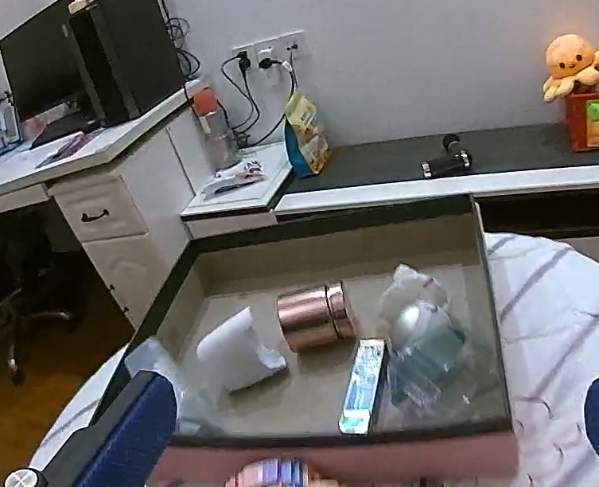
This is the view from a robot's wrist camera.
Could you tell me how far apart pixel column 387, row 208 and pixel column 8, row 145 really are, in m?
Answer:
Around 2.199 metres, point to point.
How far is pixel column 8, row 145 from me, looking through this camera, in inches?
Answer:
That's 78.8 inches.
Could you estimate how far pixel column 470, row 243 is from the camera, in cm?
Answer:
About 41.4 centimetres from the camera.
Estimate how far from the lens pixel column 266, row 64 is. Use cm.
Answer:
It's about 144.5 centimetres away.
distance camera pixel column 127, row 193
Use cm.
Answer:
123.0 centimetres.
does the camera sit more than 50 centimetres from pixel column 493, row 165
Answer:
yes
